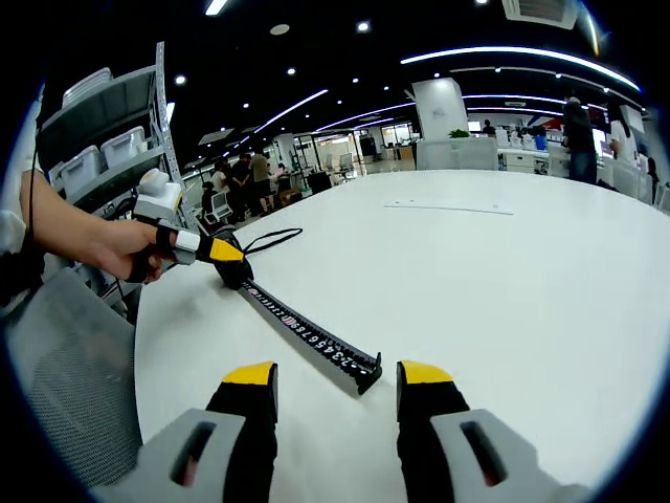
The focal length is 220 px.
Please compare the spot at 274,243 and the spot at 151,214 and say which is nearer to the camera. the spot at 151,214
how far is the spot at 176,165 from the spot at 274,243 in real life 855 mm
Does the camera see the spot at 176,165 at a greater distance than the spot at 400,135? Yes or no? no
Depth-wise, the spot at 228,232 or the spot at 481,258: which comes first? the spot at 481,258
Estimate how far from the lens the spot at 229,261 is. 286 mm
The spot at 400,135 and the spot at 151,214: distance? 5941 mm
